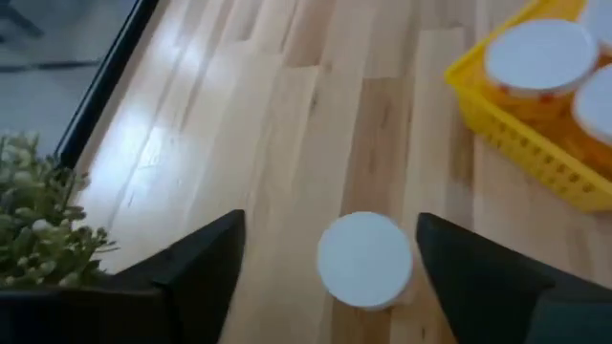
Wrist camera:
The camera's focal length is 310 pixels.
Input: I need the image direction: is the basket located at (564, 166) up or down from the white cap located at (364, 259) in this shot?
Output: up
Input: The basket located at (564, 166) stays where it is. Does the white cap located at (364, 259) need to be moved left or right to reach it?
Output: right
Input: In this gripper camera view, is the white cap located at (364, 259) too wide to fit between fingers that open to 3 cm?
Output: yes
